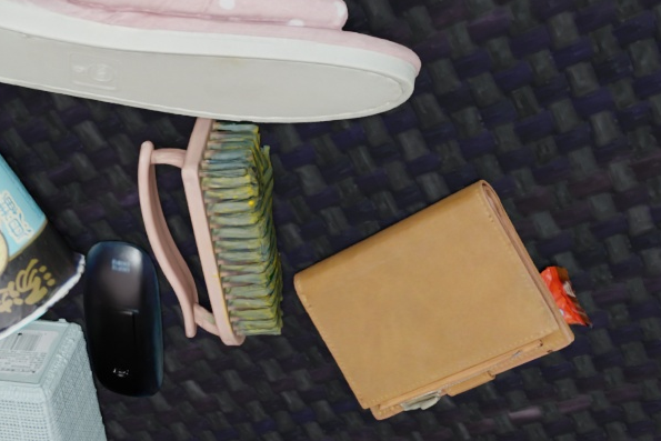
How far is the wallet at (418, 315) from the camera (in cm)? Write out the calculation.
Endpoints: (333, 358), (530, 257)
Real size ≈ 12.9 cm
Size in pixels = √((530 - 333)² + (358 - 257)²) = 221 px
Focal length ≈ 1020 px
Distance from the camera = focal length × real size / size in pixels = 1020 × 12.9 / 221 = 59.5 cm
